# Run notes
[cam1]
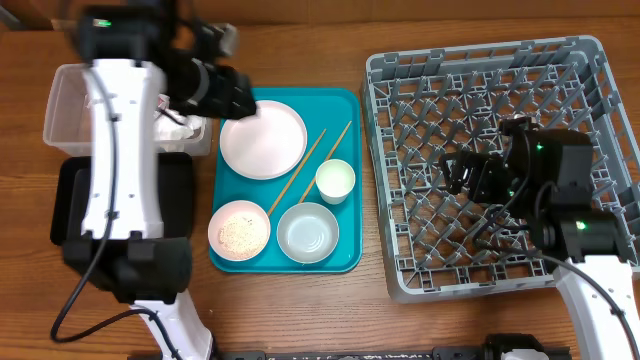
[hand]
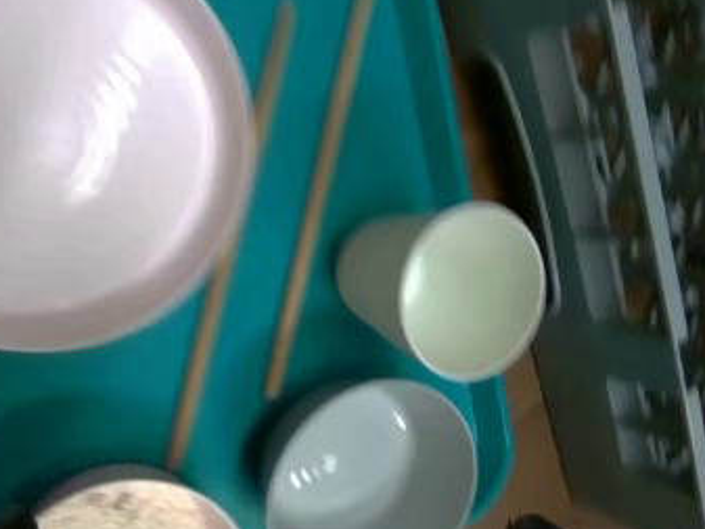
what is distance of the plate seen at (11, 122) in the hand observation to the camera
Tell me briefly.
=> The depth is 29.9 centimeters.
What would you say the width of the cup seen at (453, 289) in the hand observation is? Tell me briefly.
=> Approximately 9.2 centimeters.
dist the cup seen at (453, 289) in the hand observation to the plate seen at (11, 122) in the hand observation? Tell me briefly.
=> Somewhere around 20.9 centimeters.
